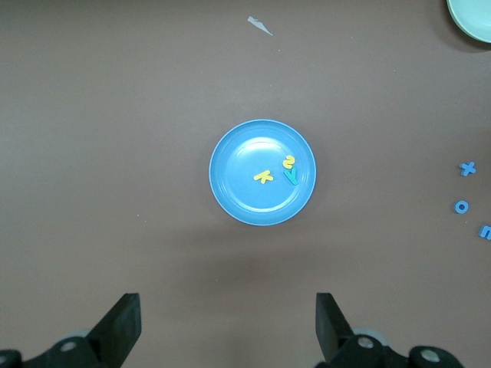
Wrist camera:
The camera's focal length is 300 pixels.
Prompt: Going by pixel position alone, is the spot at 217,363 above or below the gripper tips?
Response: below

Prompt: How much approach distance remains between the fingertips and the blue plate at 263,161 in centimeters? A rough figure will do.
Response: 41

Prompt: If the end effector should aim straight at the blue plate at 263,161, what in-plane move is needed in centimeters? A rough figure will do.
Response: right: 4, up: 8

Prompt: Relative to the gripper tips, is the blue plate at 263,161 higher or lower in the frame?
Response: higher

